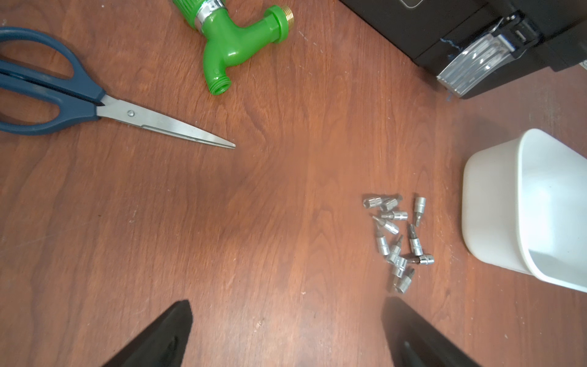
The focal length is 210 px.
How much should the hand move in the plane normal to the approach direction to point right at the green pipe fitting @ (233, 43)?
4.7 cm to the left, 11.2 cm up
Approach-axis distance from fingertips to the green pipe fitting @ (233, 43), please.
14.4 cm
